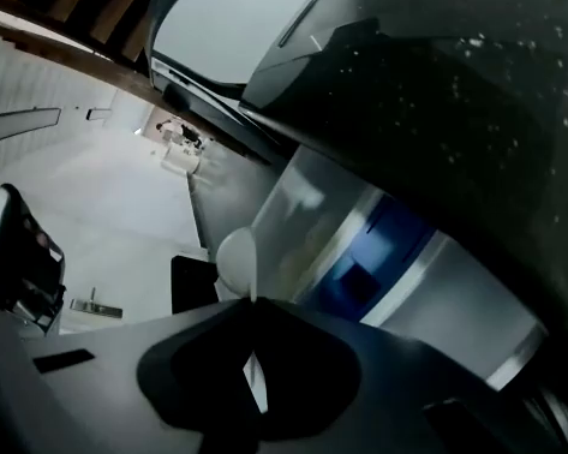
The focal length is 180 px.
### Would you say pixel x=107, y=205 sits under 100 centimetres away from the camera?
No

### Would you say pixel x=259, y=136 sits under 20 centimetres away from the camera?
No

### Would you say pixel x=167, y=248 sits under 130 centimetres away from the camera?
No

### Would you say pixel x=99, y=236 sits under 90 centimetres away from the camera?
No

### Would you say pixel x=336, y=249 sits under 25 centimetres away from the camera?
Yes

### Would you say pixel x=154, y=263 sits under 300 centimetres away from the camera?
Yes

